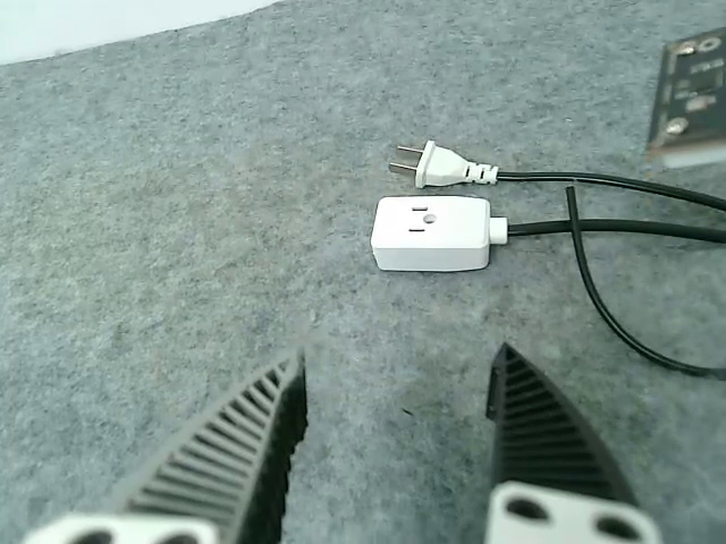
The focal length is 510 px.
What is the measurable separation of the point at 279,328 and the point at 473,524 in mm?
111

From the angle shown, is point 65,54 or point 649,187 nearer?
point 649,187

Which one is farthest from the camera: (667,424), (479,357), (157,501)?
(479,357)

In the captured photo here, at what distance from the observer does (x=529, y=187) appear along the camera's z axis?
9.81 inches

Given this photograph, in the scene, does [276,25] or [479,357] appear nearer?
[479,357]

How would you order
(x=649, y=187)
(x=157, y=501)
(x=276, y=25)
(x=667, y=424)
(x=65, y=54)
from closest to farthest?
(x=157, y=501)
(x=667, y=424)
(x=649, y=187)
(x=276, y=25)
(x=65, y=54)

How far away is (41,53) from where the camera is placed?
1.421 feet

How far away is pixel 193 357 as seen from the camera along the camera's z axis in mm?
230

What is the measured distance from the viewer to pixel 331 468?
0.19 meters

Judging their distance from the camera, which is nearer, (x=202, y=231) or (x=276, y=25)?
(x=202, y=231)

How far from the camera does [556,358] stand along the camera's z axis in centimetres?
19.6

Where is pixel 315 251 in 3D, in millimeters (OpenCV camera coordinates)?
(-22, -10, 252)

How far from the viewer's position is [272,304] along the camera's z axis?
9.38 inches

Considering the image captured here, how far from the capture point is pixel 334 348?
0.717ft

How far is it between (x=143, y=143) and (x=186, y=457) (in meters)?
0.29

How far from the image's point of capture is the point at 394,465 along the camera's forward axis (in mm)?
186

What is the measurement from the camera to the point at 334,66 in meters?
0.34

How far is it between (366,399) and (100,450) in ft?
0.37

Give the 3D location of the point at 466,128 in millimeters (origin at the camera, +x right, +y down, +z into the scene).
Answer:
(58, -79, 281)

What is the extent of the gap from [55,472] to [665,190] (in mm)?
286

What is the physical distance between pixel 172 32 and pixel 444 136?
0.866ft

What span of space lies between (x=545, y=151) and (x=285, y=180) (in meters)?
0.14

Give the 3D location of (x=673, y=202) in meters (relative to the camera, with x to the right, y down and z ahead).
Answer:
(0.138, -0.031, 0.227)
